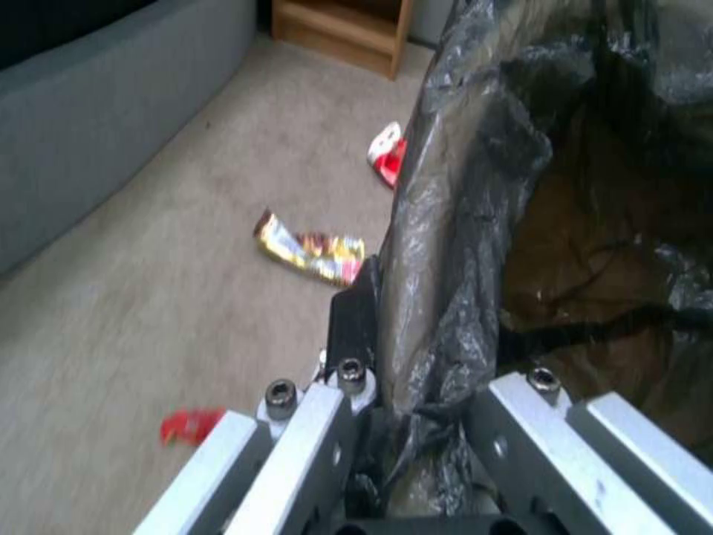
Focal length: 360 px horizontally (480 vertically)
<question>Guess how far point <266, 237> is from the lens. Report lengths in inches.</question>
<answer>23.5</answer>
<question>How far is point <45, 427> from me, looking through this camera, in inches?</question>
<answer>15.2</answer>
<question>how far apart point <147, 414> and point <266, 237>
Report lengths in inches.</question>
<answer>10.3</answer>
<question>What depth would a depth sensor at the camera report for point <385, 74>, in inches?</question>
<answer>42.6</answer>
